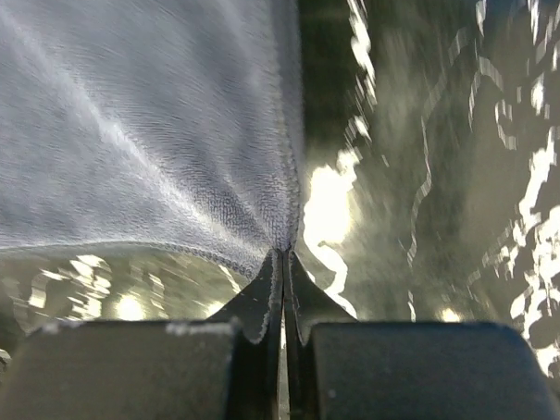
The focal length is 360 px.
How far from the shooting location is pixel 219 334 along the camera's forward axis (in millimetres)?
34

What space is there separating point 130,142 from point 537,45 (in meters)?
0.217

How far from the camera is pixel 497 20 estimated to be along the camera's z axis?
167 millimetres

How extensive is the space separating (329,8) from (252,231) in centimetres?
12.3

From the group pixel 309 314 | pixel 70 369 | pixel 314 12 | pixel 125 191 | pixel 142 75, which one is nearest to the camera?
pixel 70 369

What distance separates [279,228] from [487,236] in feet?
0.412

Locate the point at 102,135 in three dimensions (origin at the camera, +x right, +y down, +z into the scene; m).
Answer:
(-0.103, -0.043, 0.212)

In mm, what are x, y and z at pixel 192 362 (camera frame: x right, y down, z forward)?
(-8, 13, 32)

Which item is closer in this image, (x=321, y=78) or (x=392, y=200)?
(x=321, y=78)

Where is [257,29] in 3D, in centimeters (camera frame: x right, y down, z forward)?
(-1.1, -8.9, 17.8)

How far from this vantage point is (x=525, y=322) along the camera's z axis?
0.780 ft

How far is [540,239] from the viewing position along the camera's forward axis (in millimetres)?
211

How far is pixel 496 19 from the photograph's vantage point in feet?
0.549

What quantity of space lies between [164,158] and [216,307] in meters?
0.115

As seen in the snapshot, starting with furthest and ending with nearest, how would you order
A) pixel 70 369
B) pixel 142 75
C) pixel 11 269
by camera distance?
1. pixel 11 269
2. pixel 142 75
3. pixel 70 369

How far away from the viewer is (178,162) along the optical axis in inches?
8.19

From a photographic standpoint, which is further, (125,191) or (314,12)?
(125,191)

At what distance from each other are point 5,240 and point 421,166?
278mm

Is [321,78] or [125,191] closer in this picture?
[321,78]

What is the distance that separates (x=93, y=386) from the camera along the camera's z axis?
3.1 cm

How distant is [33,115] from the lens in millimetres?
213

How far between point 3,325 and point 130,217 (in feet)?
0.556

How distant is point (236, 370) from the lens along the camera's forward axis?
0.131 feet
